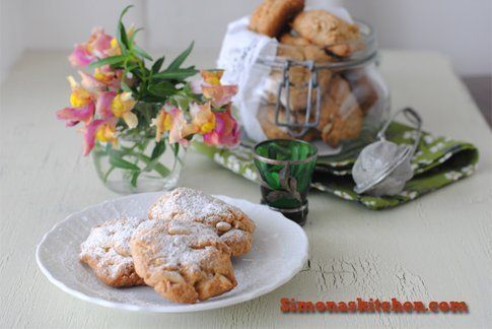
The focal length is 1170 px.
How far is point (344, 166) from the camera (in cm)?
100.5
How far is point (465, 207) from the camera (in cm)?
96.9
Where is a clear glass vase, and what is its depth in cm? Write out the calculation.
Location: (139, 165)
Edges: (94, 165), (183, 163)
Apparent size = sqrt((183 - 94)^2 + (165 - 163)^2) = 89 px
Actual size: about 7.4 cm
Depth = focal length * actual size / apparent size = 1170 * 7.4 / 89 = 97.3 cm
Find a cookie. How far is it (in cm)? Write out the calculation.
Location: (182, 260)
Edges: (132, 238), (236, 283)
Apparent size = sqrt((236 - 132)^2 + (283 - 238)^2) = 113 px
Actual size: about 7.7 cm
Depth = focal length * actual size / apparent size = 1170 * 7.7 / 113 = 79.7 cm
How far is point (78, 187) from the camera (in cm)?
100.9
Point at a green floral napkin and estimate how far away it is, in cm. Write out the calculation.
Location: (338, 172)
Edges: (200, 151), (476, 163)
Apparent size = sqrt((476 - 200)^2 + (163 - 151)^2) = 276 px
Actual size: about 24.0 cm
Depth = focal length * actual size / apparent size = 1170 * 24.0 / 276 = 101.7 cm
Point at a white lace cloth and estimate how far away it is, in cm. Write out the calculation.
Location: (252, 73)
Edges: (248, 136), (262, 35)
Apparent size = sqrt((262 - 248)^2 + (136 - 35)^2) = 102 px
Actual size: about 9.1 cm
Depth = focal length * actual size / apparent size = 1170 * 9.1 / 102 = 104.4 cm
